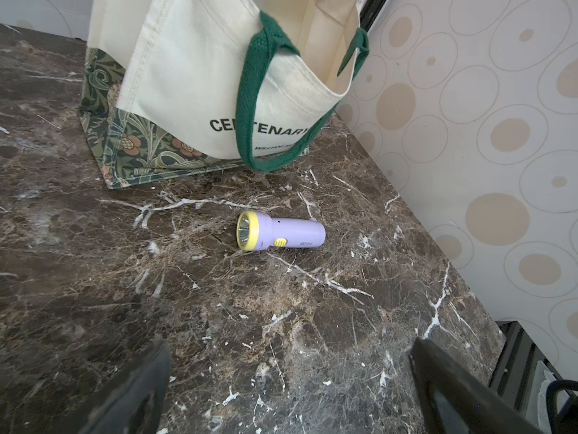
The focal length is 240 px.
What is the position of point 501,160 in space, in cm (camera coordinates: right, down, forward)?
(42.5, -10.6, 48.3)

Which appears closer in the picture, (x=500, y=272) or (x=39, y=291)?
(x=39, y=291)

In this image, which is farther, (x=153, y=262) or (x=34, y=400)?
(x=153, y=262)

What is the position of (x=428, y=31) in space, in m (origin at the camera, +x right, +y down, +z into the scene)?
(0.312, -0.387, 0.541)

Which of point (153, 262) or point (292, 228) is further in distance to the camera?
point (292, 228)

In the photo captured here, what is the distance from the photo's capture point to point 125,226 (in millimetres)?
259

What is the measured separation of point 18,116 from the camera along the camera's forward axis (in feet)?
0.89

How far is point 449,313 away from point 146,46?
0.53m

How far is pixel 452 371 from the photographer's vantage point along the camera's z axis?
75mm

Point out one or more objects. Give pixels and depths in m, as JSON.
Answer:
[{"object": "cream tote bag", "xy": [191, 75], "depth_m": 0.205}]

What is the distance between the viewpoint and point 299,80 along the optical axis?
18.8 centimetres

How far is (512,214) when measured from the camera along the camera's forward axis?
0.48m

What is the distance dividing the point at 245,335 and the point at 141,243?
141 millimetres

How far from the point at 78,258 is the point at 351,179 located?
17.85 inches

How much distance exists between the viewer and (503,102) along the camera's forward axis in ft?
1.53

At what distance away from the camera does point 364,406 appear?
0.879 ft

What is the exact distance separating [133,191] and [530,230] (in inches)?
26.68

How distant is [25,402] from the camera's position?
0.17 metres
